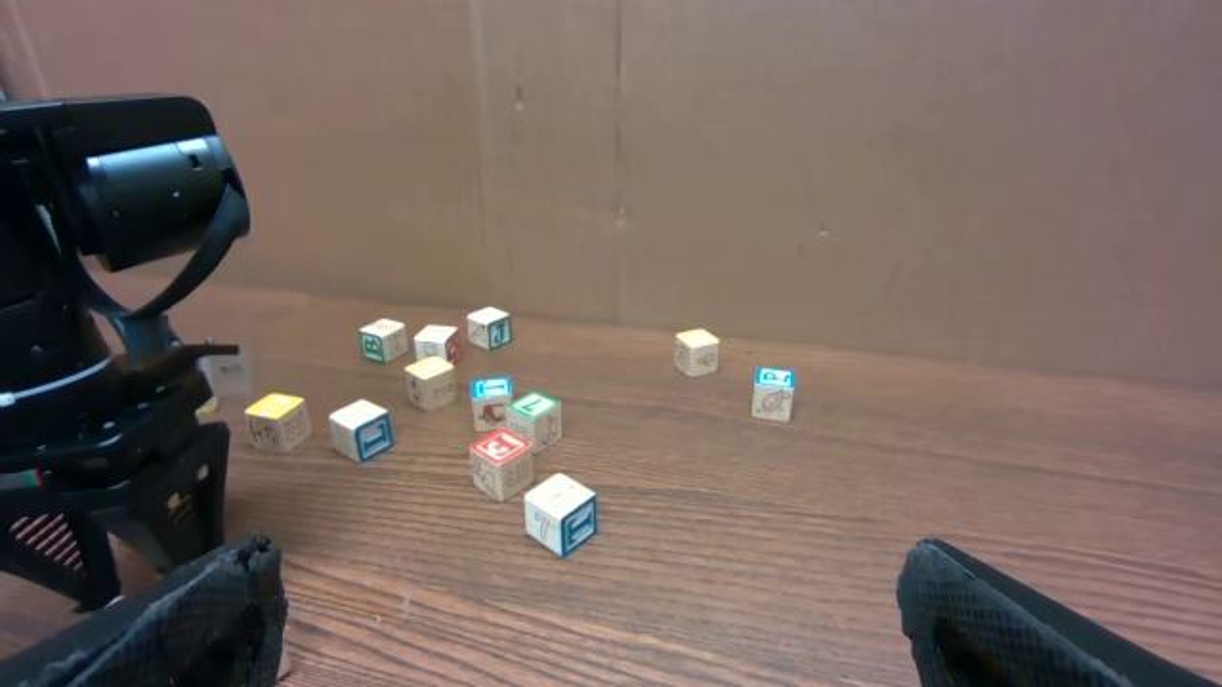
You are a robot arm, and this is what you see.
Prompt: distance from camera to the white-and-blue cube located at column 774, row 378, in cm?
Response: 48.3 cm

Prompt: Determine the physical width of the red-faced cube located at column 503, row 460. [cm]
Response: 3.9 cm

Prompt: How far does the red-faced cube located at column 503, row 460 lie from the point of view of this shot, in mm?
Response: 391 mm

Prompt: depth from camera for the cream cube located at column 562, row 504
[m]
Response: 0.351 m

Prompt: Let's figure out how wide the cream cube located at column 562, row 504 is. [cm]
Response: 4.5 cm

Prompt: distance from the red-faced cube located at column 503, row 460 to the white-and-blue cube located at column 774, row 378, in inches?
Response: 8.7 in

